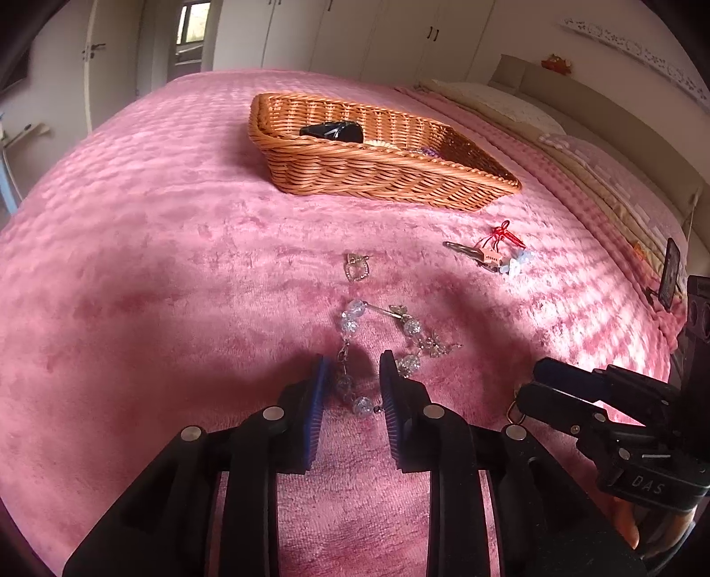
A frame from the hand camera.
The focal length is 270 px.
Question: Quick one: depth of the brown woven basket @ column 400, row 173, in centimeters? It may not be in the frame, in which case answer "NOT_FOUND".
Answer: Around 21.5 centimeters.

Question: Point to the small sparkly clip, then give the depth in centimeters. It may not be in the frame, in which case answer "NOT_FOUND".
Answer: column 355, row 266, 17.9 centimeters

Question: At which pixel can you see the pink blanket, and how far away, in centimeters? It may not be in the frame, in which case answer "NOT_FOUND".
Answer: column 155, row 266, 13.7 centimeters

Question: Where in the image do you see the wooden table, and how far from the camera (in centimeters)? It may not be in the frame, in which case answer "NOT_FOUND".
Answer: NOT_FOUND

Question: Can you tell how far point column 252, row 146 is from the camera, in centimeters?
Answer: The depth is 26.8 centimeters.

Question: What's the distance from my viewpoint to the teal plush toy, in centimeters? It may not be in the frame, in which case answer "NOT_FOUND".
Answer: NOT_FOUND

